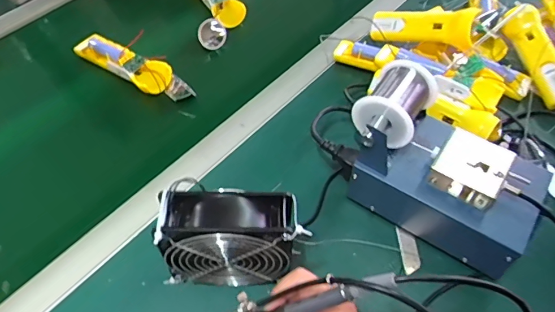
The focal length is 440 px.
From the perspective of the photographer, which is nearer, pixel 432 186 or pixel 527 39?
pixel 432 186

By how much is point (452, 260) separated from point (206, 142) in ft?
1.081

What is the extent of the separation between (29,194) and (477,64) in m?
1.113

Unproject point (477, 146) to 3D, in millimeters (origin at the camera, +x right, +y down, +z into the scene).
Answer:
(203, -10, 444)

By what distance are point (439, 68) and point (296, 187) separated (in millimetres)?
237

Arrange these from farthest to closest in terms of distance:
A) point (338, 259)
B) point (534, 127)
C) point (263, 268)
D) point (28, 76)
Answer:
point (28, 76) > point (534, 127) > point (338, 259) > point (263, 268)

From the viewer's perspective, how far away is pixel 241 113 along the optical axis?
0.593 m

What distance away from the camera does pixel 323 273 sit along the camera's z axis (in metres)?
0.466

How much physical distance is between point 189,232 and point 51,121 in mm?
863

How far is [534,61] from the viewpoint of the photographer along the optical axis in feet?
2.017

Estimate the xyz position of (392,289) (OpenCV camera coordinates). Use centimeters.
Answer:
(7.7, 8.9, 29.2)

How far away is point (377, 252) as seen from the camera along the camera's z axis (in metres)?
0.477

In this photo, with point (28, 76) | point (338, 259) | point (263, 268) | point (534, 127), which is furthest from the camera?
point (28, 76)

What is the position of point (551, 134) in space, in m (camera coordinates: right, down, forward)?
(0.349, -0.028, 0.555)

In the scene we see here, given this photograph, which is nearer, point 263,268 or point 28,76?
point 263,268

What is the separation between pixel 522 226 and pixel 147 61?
51.4 centimetres

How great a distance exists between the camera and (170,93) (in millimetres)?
605

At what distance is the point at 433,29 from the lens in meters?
0.590

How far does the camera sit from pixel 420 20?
1.965 ft

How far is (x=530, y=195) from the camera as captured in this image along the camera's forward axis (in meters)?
0.419

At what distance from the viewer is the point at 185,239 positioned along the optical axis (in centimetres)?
37.7

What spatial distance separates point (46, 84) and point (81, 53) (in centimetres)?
42.7
